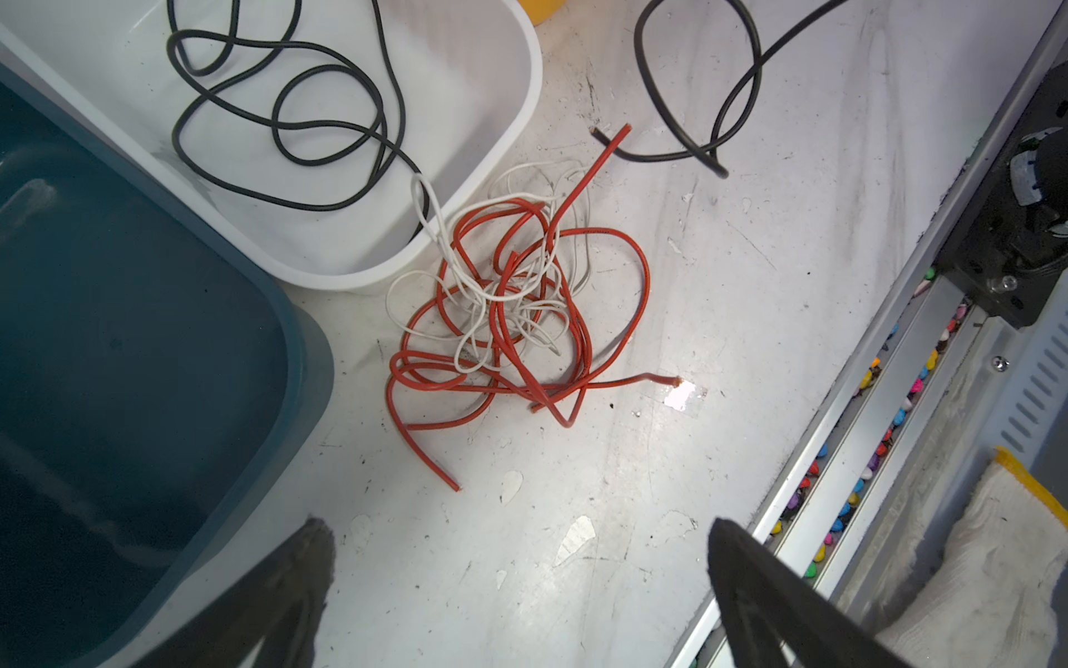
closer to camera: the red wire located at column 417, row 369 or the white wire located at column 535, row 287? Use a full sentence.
Comparing the red wire located at column 417, row 369 and the white wire located at column 535, row 287, the smaller distance from the camera belongs to the white wire.

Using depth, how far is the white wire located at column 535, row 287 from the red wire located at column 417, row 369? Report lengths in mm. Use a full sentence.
From the white wire located at column 535, row 287 to the red wire located at column 417, row 369 it is 92 millimeters.

